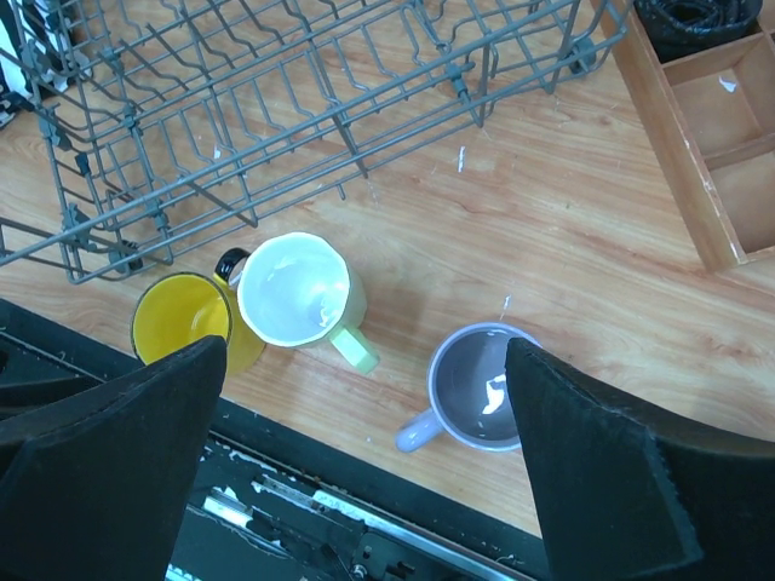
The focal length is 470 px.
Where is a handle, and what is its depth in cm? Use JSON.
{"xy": [420, 429], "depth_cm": 34.2}
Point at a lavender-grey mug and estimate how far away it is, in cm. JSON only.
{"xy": [466, 372], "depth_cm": 41.1}
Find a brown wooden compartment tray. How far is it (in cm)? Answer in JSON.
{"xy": [706, 105], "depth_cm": 41.6}
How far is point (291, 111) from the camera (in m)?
0.478
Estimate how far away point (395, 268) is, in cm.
44.3
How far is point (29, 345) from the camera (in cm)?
50.1
